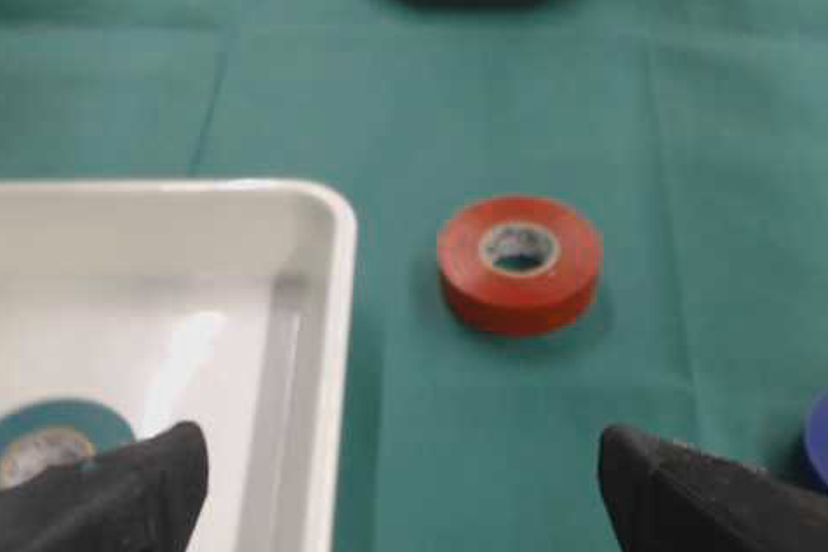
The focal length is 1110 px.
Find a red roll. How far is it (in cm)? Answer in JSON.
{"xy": [519, 256], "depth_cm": 53.1}
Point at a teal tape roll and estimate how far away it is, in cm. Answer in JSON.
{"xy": [39, 436], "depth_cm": 44.1}
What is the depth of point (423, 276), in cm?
52.5
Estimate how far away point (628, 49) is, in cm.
63.6
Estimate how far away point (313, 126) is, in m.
0.599
